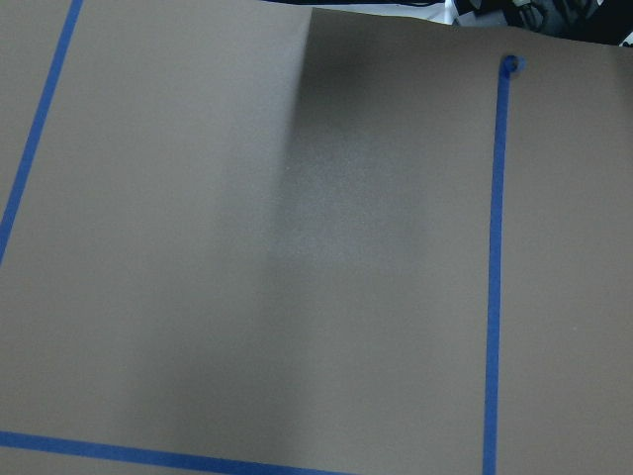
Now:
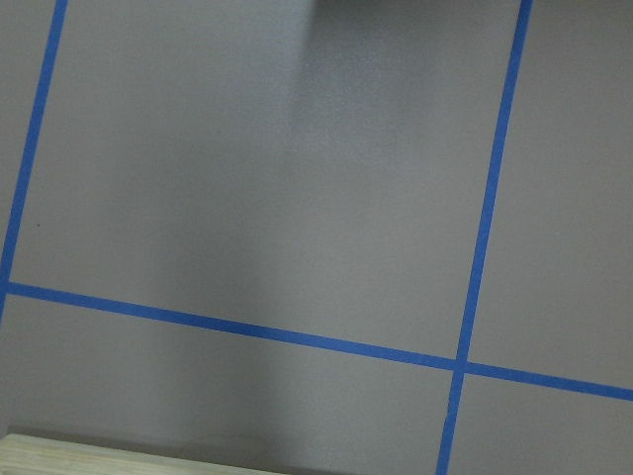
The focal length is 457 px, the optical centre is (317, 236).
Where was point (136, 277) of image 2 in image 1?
[103, 410]
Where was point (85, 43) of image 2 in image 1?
[59, 159]
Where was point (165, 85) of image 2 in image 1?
[141, 196]
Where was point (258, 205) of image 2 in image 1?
[242, 317]
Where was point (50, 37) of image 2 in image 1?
[24, 155]
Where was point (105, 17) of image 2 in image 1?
[81, 134]
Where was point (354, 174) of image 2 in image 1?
[345, 277]
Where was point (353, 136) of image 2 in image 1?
[341, 236]
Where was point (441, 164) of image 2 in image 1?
[437, 260]
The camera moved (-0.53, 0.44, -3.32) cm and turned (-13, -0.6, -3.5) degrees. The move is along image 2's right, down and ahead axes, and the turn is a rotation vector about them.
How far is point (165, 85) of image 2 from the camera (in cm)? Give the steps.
Match in image 1: (141, 196)
Lens distortion: small
Without the rotation = (141, 196) rotated by (13, 0.6, 3.5) degrees = (144, 77)
Parallax in x = 144 - 165 = -21 px
Pixels from centre = 144 - 317 = -173 px
Depth = (focal length · move right - pixels from centre · move ahead) / parallax = (457 · (-0.53) - (-173) · (-3.32)) / (-21) = (-242.21 - 574.36) / (-21) = -816.57 / (-21) = 38.9 cm
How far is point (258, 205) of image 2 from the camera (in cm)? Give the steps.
Match in image 1: (242, 317)
Lens distortion: small
Without the rotation = (242, 317) rotated by (13, 0.6, 3.5) degrees = (246, 208)
Parallax in x = 246 - 258 = -12 px
Pixels from centre = 246 - 317 = -71 px
Depth = (focal length · move right - pixels from centre · move ahead) / parallax = (457 · (-0.53) - (-71) · (-3.32)) / (-12) = (-242.21 - 235.72) / (-12) = -477.93 / (-12) = 39.8 cm
